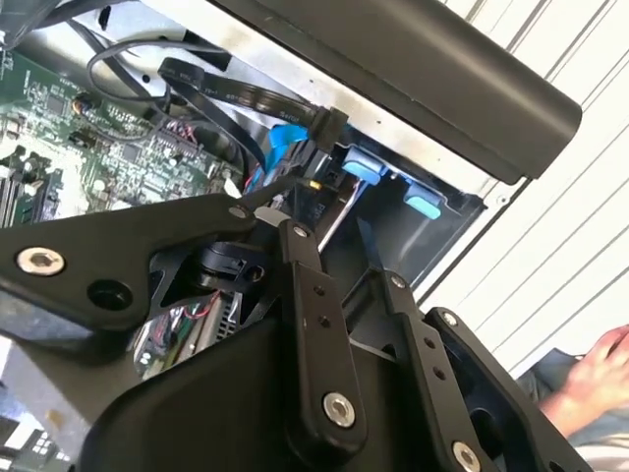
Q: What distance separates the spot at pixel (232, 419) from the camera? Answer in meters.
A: 0.063
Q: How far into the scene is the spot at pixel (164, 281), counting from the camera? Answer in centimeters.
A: 9.2
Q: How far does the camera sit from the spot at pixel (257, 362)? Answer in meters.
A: 0.076
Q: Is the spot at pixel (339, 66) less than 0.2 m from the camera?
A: yes
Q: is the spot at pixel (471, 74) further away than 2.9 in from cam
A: yes
